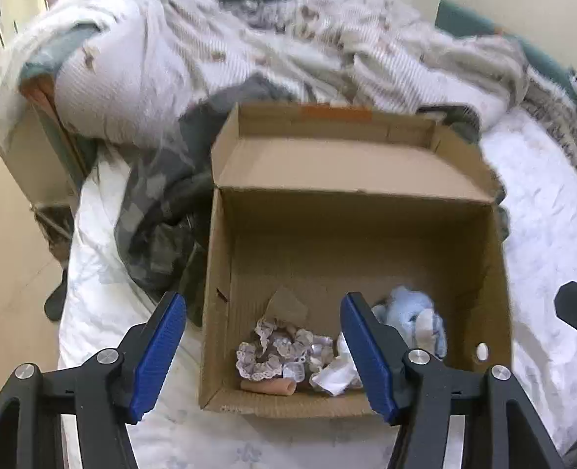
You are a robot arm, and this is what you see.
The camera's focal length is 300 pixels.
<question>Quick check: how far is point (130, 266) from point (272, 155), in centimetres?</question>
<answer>Looks like 19.8 centimetres.</answer>
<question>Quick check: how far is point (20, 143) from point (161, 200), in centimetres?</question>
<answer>Looks like 63.2 centimetres.</answer>
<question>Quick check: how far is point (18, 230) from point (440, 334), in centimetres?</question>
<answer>Looks like 142.0 centimetres.</answer>
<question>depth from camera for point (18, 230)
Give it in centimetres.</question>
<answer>It's roughly 89.1 centimetres from the lens.</answer>
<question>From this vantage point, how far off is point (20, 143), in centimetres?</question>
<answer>54.3 centimetres or so.</answer>
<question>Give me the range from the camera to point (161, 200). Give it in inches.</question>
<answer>That's 12.9 inches.</answer>
